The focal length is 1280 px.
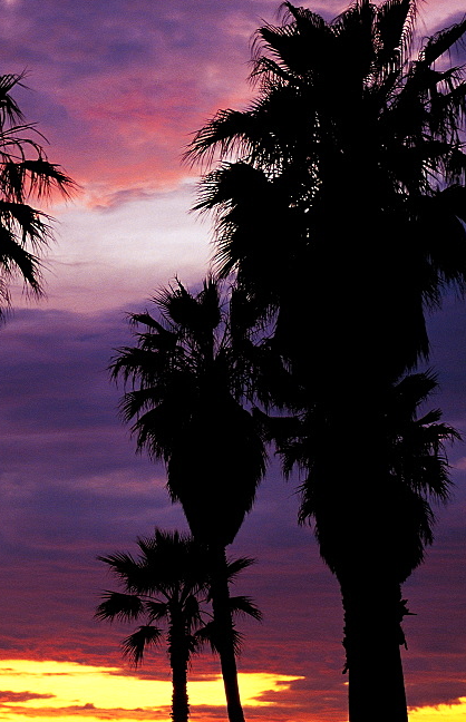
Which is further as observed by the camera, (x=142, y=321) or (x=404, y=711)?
(x=142, y=321)

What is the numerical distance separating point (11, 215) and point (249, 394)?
10.1m

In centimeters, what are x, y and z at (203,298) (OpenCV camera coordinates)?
(-82, -174, 3561)

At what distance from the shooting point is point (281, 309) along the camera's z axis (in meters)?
21.1

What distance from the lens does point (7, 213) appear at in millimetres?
25978

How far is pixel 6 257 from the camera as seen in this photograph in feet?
84.7

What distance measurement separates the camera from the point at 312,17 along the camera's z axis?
72.4ft

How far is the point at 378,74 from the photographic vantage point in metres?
21.9

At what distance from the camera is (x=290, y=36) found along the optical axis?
2202cm

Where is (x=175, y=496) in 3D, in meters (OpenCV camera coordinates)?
(-1.49, 3.51, 33.18)

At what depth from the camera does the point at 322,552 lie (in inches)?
1179

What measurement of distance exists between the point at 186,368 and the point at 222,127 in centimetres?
1361

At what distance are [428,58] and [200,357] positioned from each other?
47.7ft

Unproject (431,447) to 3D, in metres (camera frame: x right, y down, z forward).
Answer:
(4.72, 2.05, 30.55)

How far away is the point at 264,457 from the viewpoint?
33526mm

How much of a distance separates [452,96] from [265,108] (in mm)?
3172

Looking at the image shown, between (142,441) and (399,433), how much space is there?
7.19m

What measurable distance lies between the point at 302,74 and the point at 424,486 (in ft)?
38.3

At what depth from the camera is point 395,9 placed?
22.4m
